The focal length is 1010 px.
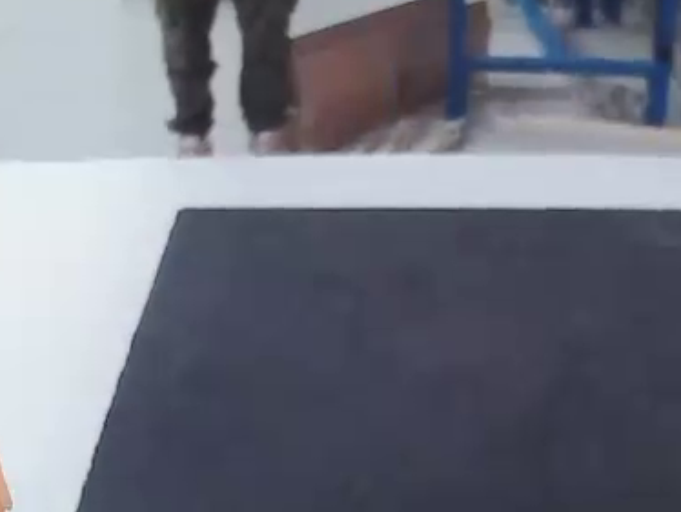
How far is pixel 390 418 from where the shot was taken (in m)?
0.684

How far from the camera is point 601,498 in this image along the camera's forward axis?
602 millimetres

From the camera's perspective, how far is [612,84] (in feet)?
11.357

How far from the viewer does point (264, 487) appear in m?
0.621

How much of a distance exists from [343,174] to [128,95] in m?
2.677

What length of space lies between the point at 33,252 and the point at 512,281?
1.453ft

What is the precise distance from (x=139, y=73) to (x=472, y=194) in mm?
3002

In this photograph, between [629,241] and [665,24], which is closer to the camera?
[629,241]

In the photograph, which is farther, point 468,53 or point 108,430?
point 468,53

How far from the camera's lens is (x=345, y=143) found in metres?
3.092

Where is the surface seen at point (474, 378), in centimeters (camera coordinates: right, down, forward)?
(9.7, 8.8, 72.2)

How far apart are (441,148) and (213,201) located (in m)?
2.058

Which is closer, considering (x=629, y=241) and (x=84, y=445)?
(x=84, y=445)

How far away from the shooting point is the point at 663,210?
0.966 metres

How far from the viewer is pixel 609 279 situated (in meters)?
0.845

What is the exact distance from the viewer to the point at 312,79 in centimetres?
293.7

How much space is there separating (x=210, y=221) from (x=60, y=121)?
262.3 cm

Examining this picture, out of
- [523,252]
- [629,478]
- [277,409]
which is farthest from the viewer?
[523,252]

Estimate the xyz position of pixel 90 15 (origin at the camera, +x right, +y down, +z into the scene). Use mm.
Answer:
(-1209, -1150, 4561)

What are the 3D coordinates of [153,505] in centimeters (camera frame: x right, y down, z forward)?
(-11.8, 15.6, 60.5)

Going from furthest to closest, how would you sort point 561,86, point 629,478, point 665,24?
point 561,86 > point 665,24 > point 629,478

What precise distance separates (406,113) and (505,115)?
0.328m

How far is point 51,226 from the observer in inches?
37.84
